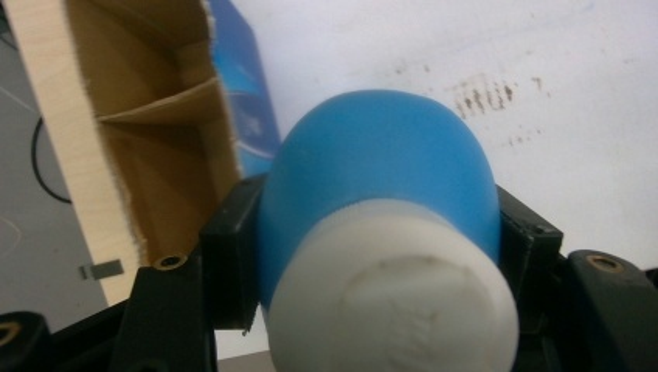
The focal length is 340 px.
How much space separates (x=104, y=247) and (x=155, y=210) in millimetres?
238

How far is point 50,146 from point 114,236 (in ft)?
3.07

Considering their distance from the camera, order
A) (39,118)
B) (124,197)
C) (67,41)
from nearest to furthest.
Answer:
1. (124,197)
2. (67,41)
3. (39,118)

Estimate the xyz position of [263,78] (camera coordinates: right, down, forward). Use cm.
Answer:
(-7.4, -12.0, 37.5)

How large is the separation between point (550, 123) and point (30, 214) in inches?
58.48

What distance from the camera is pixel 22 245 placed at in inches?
45.27

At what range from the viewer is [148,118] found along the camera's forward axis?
27.6 centimetres

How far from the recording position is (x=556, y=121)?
1.232 feet

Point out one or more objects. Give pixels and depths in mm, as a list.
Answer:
- white cap (388, 310): 53 mm
- blue cardboard box (166, 130): 329 mm

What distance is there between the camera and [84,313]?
116.4cm

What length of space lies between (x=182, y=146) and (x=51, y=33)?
0.825 ft

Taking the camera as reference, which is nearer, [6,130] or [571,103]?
[571,103]

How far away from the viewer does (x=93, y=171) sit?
1.439ft

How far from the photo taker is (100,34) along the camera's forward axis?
0.27 m

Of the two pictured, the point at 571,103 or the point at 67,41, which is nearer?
the point at 571,103

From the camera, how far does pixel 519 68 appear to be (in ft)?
1.22

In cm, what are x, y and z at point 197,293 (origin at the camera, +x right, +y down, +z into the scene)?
(-2.5, 2.0, 6.3)

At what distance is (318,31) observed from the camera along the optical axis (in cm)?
38.4
